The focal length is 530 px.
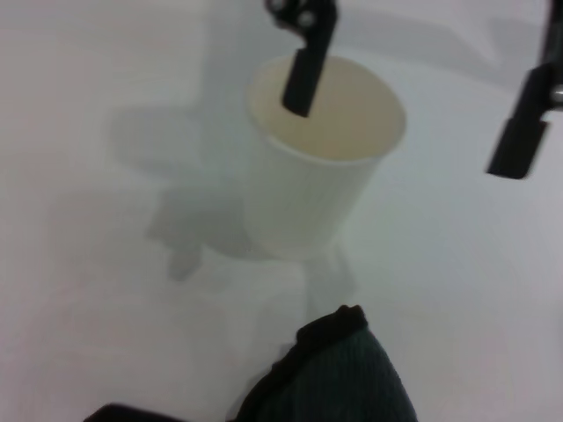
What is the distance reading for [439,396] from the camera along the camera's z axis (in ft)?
0.78

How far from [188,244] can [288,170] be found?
7.9cm

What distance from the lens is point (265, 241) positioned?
0.27 m

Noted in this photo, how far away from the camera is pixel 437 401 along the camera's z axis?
236 mm

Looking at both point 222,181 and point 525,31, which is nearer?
point 222,181

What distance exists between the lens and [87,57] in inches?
13.59

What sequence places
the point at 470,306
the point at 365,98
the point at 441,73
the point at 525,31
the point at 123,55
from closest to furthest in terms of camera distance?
the point at 365,98
the point at 470,306
the point at 123,55
the point at 441,73
the point at 525,31

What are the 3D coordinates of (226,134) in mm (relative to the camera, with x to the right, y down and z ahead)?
(-30, -48, 323)

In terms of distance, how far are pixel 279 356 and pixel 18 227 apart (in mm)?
137

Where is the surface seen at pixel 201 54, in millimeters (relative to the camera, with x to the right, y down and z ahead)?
(-50, -109, 369)

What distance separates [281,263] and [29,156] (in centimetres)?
14.4

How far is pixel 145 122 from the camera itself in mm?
317

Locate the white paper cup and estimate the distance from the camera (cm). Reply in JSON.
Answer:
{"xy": [312, 162], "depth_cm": 20.6}

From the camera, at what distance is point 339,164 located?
0.679 ft

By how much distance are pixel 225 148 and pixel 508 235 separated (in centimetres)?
17.0

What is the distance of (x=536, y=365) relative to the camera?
0.26m

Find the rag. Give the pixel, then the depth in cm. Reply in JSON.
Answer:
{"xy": [339, 379], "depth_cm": 21.4}

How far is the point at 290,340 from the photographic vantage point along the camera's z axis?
0.795ft

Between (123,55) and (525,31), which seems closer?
(123,55)
